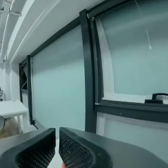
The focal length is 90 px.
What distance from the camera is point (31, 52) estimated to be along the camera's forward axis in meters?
1.62

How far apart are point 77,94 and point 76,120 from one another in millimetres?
311

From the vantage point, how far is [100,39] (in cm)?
76.8

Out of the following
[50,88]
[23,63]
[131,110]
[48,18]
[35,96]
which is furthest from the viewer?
[23,63]

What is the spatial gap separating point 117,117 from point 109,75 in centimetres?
33.9

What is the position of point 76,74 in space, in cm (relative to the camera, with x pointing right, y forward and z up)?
(-7.3, 95.3, 10.1)

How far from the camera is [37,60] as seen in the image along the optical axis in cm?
159.9

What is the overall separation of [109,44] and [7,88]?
2.97 metres

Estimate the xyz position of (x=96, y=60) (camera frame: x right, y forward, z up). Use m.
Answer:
(0.107, 0.755, 0.190)

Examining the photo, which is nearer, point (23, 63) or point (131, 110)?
point (131, 110)

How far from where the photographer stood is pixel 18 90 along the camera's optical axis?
7.351 ft

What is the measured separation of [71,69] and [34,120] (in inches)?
65.50

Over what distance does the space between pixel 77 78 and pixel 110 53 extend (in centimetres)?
39.4

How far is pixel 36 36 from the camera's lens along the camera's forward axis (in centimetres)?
106.7

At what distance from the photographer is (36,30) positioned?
94.0 cm

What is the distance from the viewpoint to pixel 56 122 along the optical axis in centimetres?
123.3

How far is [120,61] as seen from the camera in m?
0.69

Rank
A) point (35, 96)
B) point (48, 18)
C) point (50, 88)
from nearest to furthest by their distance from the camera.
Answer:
point (48, 18) < point (50, 88) < point (35, 96)

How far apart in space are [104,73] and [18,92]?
2.58 m

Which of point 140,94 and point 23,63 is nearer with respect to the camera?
point 140,94

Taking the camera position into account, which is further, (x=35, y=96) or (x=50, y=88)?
(x=35, y=96)

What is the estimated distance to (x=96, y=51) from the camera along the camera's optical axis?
2.474ft

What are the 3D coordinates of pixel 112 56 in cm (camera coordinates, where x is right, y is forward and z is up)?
(22.9, 72.9, 21.6)
